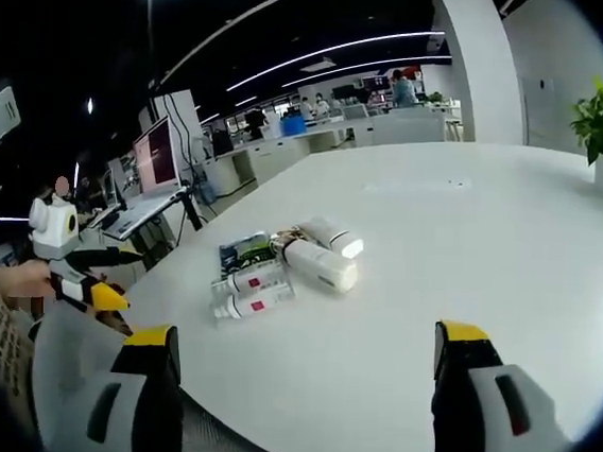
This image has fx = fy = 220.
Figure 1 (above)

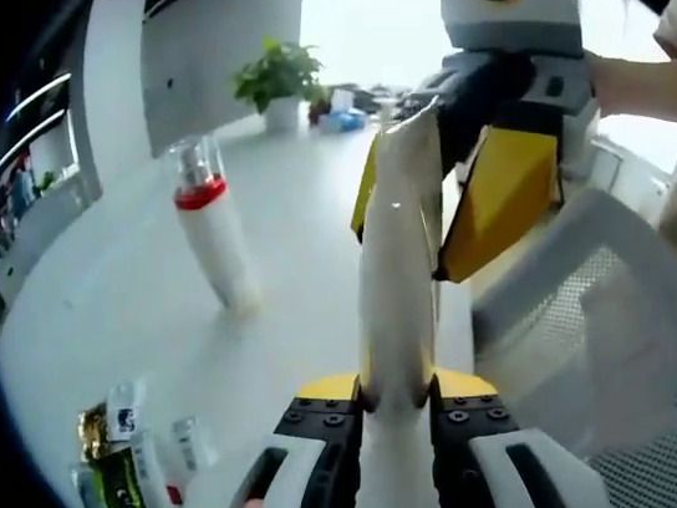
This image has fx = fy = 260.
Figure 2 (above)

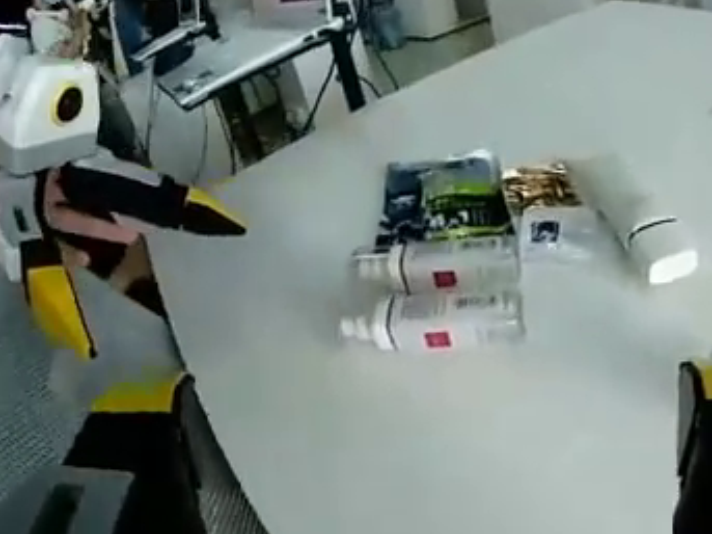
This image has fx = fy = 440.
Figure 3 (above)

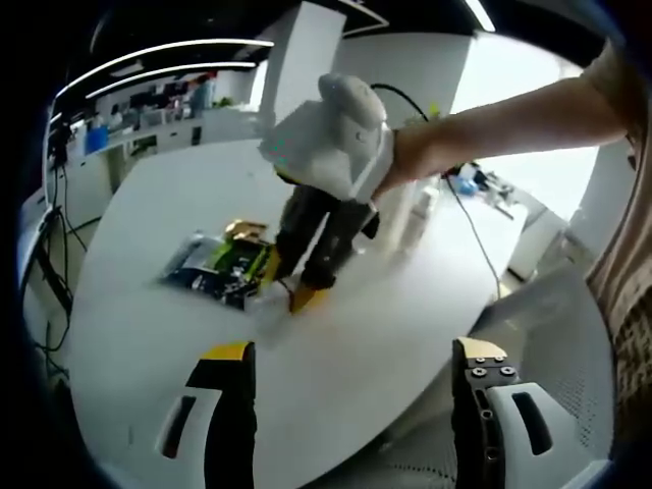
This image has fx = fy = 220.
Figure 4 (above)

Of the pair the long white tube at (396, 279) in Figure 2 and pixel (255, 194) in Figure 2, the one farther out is pixel (255, 194) in Figure 2.
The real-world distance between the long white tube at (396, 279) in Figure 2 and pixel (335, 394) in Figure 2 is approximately 0.06 m.
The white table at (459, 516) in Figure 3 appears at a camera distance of 0.19 m.
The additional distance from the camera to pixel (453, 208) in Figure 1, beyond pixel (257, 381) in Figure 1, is 0.18 m.
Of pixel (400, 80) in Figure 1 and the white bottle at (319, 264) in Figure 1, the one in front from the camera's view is the white bottle at (319, 264) in Figure 1.
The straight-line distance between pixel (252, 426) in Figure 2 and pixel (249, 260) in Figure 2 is 0.19 m.
